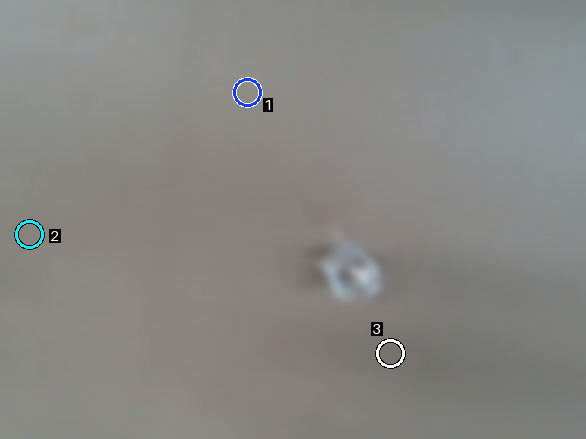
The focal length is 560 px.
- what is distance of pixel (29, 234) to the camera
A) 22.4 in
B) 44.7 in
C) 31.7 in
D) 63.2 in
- A
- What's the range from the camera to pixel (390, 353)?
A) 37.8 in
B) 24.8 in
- B
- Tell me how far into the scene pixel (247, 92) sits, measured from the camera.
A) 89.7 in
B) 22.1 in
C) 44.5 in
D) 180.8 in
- B
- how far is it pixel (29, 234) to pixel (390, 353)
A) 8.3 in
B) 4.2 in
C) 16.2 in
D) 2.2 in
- C
